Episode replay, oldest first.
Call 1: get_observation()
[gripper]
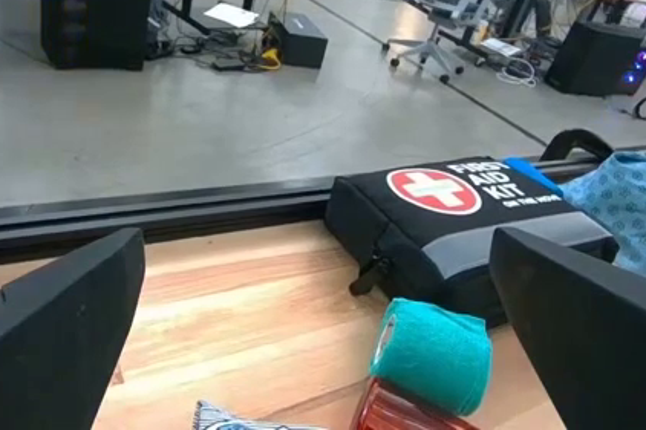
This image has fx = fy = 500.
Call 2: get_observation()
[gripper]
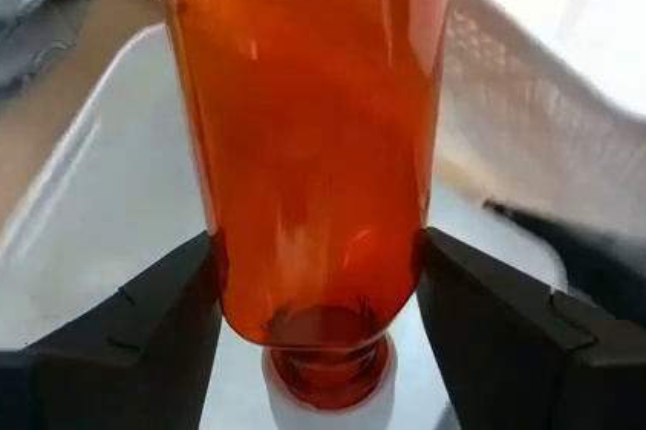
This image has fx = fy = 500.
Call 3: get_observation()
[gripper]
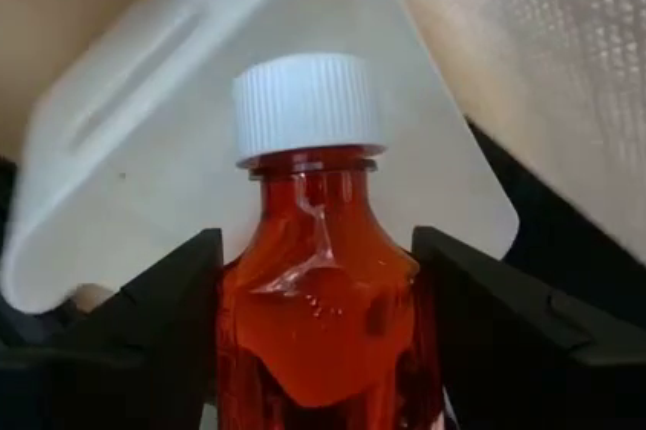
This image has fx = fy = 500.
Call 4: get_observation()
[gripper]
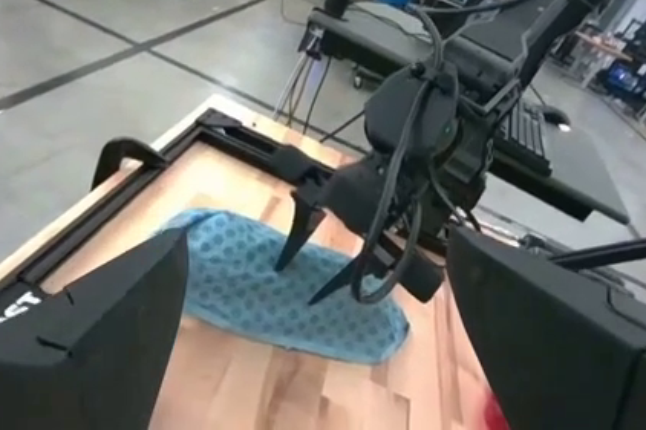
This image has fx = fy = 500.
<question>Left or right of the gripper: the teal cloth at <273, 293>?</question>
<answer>left</answer>
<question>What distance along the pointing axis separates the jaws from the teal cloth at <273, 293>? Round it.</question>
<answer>31 centimeters</answer>
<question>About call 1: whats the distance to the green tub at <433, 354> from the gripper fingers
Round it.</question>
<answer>18 centimeters</answer>
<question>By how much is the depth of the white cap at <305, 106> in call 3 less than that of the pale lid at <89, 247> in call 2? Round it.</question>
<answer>14 centimeters</answer>
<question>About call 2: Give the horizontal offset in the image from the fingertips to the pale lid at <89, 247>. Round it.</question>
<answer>left: 10 centimeters</answer>
